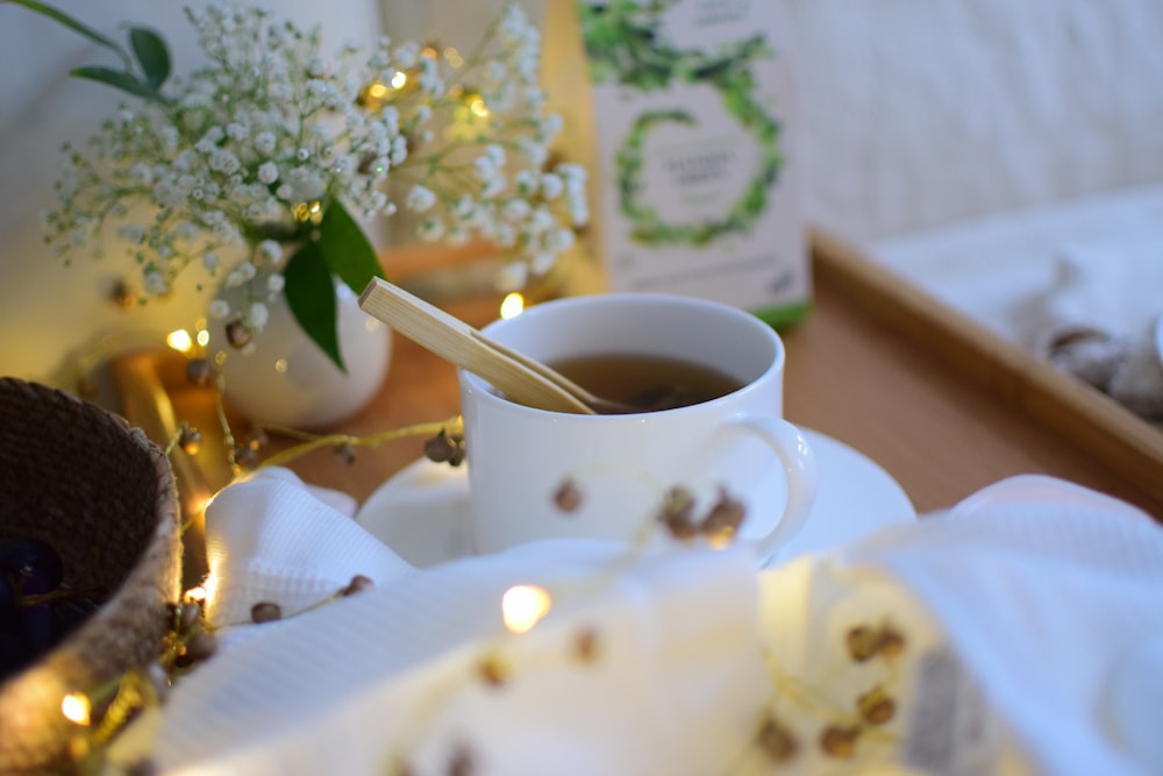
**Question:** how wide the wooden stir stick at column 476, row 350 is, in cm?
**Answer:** Somewhere near 1.0 cm.

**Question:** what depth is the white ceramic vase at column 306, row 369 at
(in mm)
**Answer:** The depth is 523 mm.

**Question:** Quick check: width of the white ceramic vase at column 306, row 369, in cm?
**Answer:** I'd put it at 5.6 cm.

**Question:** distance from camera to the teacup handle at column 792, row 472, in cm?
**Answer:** It's 39.2 cm away.

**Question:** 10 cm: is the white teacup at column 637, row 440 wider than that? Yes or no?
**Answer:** No.

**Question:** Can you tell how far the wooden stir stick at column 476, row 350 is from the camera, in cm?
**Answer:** The depth is 42.4 cm.

